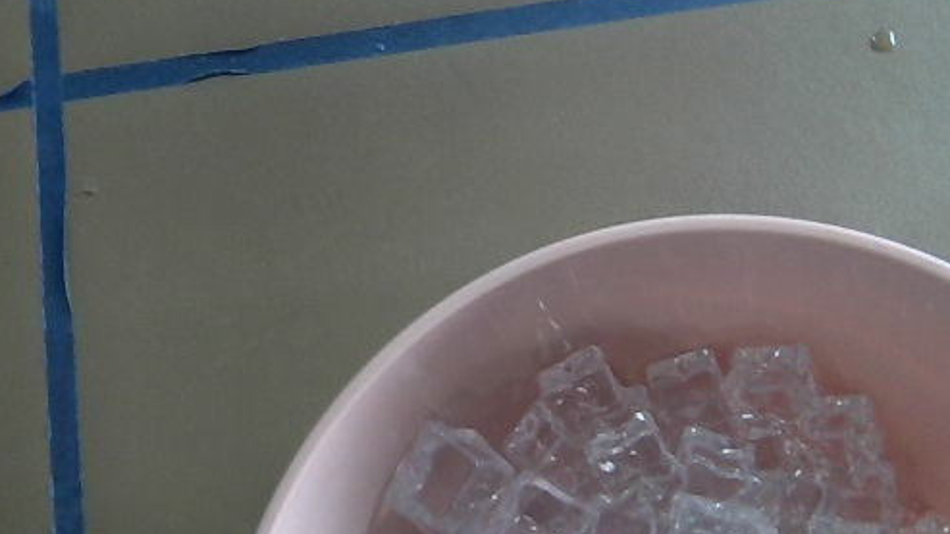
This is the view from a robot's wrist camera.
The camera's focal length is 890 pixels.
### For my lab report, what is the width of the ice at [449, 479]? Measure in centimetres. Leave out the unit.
2.6

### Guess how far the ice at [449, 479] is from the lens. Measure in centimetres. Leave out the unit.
23.4

